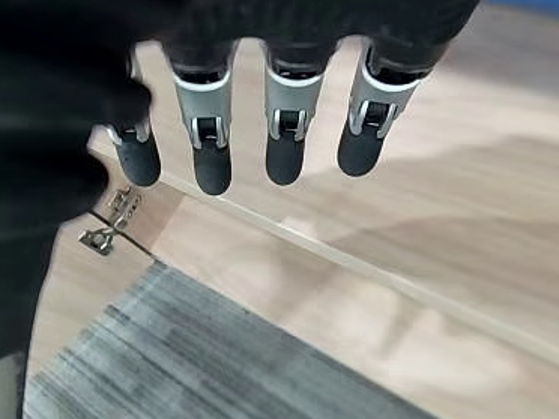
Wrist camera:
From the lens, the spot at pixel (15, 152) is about 3.1 inches away.
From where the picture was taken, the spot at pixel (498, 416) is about 20.4 inches away.
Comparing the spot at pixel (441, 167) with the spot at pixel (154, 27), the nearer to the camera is the spot at pixel (154, 27).
